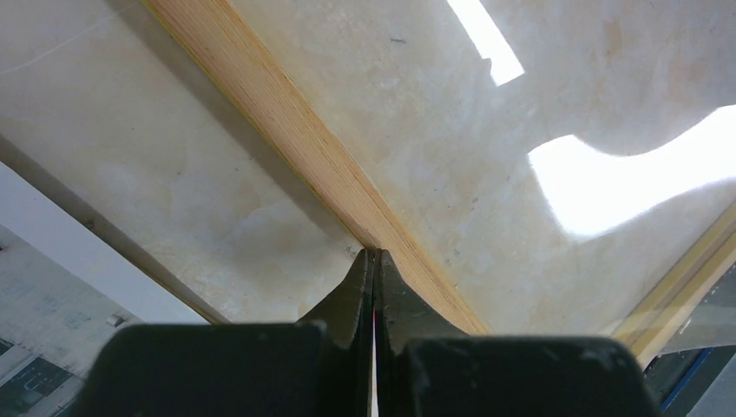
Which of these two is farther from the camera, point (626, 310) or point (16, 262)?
point (626, 310)

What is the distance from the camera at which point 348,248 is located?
166 mm

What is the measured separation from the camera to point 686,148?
9.91 inches

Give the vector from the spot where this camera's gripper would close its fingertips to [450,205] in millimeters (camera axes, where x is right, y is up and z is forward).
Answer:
(37, 21, 33)

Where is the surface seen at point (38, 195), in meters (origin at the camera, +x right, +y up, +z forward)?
(-0.100, 0.004, 0.111)

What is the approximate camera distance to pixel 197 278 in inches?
5.62

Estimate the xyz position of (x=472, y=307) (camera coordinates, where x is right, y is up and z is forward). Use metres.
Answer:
(0.055, -0.055, 0.211)

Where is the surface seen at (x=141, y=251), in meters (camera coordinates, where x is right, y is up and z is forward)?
(-0.083, -0.015, 0.132)

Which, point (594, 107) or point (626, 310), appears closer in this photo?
point (594, 107)

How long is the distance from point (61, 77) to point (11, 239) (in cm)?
5.1

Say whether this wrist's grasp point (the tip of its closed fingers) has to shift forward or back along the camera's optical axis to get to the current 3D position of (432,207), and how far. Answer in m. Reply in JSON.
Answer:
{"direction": "forward", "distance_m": 0.029}

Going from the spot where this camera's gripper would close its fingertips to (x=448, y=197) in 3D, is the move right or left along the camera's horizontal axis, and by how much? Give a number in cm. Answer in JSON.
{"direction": "right", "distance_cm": 3.6}

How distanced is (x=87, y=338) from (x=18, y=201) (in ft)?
0.167

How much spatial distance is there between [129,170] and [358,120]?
0.272ft

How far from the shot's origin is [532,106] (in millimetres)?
185

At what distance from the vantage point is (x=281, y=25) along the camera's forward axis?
0.129 m

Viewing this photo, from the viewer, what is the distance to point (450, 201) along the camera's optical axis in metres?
0.182

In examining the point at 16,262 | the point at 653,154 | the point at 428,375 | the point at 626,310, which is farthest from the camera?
the point at 626,310

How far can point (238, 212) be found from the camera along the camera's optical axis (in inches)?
5.59

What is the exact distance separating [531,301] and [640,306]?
127mm

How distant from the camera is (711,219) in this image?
29.6cm

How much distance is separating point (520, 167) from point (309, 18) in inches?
4.93

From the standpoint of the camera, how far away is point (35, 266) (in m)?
0.116

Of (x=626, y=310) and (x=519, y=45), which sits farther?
(x=626, y=310)

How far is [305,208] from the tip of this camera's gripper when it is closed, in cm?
3.4

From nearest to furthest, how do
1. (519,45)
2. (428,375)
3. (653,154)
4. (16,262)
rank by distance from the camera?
(428,375), (16,262), (519,45), (653,154)

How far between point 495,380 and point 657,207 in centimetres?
29.6
